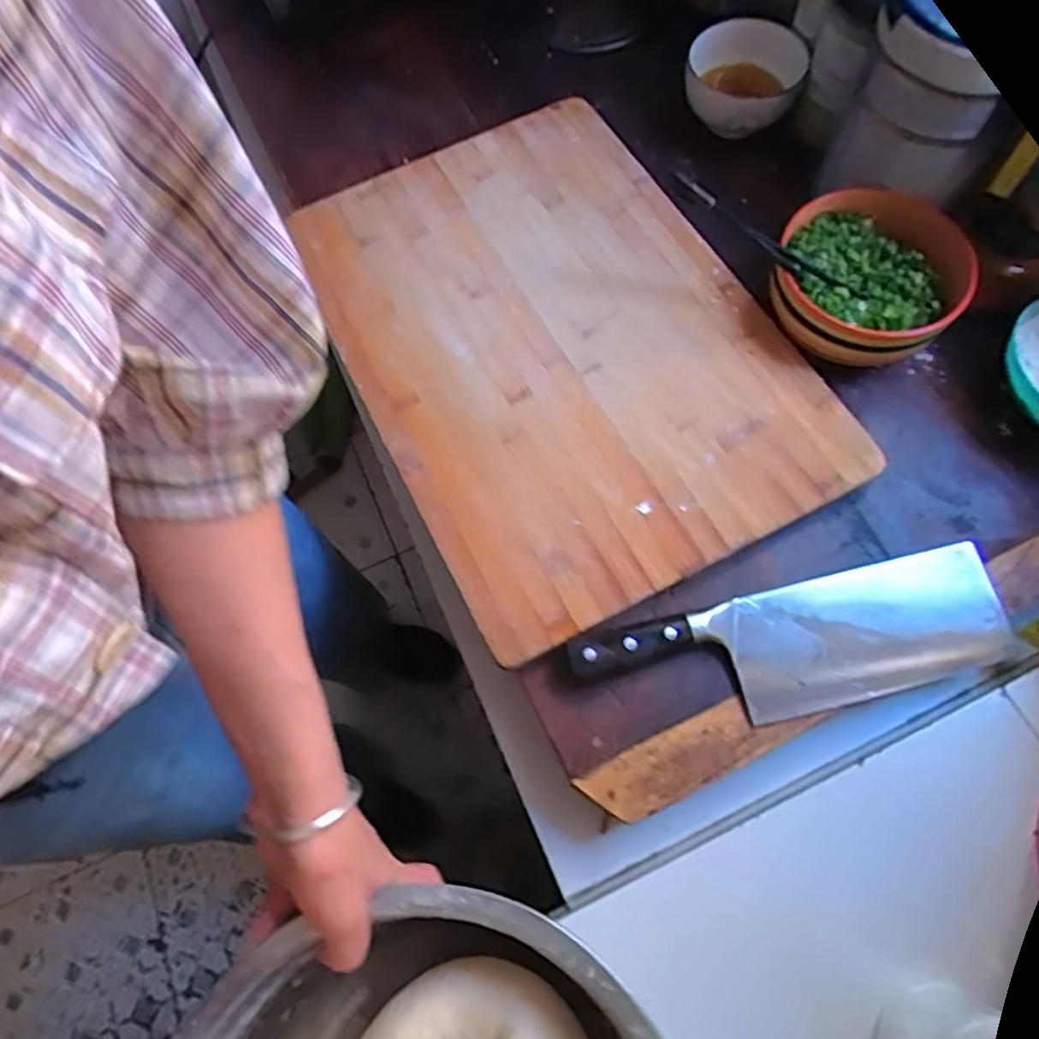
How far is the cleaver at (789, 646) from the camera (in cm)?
47.4
